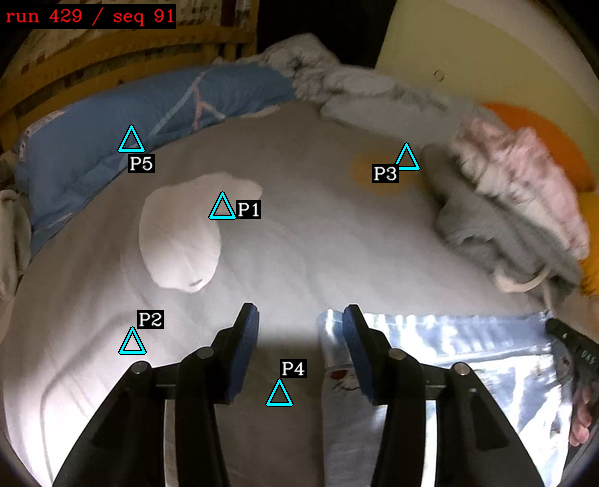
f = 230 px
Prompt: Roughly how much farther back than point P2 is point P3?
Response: 24 centimetres.

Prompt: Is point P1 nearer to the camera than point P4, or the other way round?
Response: Point P4.

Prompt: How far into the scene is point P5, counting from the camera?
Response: 21 centimetres.

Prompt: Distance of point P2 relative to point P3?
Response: 43 centimetres.

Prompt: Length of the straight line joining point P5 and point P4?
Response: 32 centimetres.

